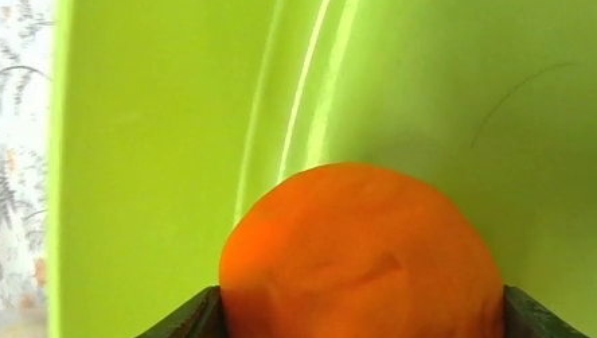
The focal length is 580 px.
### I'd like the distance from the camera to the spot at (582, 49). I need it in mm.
approx. 144 millimeters

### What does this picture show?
A close-up of a rounded orange object between dark gripper fingers, over a bright green surface with raised ridges.

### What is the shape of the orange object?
It is rounded.

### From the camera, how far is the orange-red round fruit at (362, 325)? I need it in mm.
approx. 116 millimeters

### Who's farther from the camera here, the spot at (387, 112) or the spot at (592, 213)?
the spot at (387, 112)

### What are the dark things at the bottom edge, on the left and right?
The gripper's fingers

